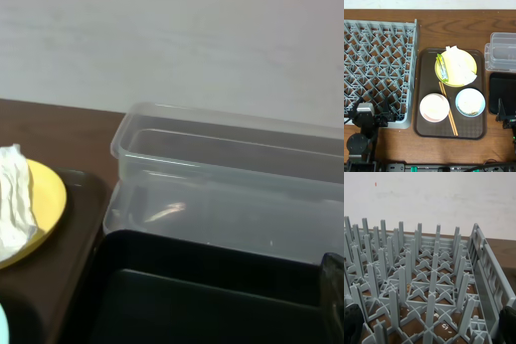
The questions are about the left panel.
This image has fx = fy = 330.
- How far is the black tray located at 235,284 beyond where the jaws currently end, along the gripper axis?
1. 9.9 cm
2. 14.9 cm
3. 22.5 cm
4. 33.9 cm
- 2
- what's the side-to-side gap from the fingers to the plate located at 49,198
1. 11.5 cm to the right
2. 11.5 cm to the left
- 2
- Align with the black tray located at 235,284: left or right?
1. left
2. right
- 2
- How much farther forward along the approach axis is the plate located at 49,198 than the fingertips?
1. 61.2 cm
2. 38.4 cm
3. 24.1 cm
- 3
